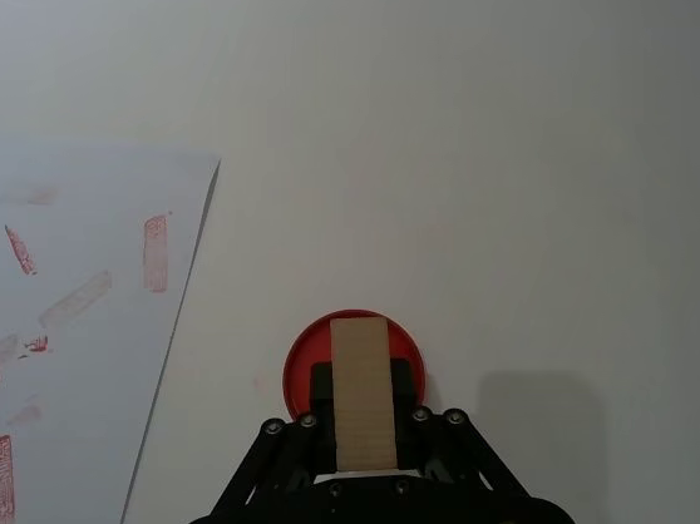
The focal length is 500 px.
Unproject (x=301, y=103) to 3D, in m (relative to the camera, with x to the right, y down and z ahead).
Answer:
(-0.029, -0.096, 0.296)

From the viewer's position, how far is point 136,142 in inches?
11.77

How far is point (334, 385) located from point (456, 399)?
0.109m

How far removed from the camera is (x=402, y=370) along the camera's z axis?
6.21 inches

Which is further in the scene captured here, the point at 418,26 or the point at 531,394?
the point at 418,26

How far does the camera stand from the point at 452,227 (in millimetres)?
266

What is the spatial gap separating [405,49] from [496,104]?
0.218ft

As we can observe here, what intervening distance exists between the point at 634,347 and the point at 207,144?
25.7cm

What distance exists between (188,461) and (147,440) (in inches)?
1.01

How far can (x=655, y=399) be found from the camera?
234 mm

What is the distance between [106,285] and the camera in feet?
0.893

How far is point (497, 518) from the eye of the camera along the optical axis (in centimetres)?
10.1

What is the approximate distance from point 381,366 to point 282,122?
189 mm

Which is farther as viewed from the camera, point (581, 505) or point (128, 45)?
point (128, 45)

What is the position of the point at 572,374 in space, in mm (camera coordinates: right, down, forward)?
(108, 55, 240)

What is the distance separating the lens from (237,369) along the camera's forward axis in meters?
0.258

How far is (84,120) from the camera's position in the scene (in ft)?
1.014

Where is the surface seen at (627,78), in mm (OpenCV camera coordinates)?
(162, -107, 281)

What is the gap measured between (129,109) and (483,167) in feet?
0.725

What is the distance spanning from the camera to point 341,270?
26.5 centimetres
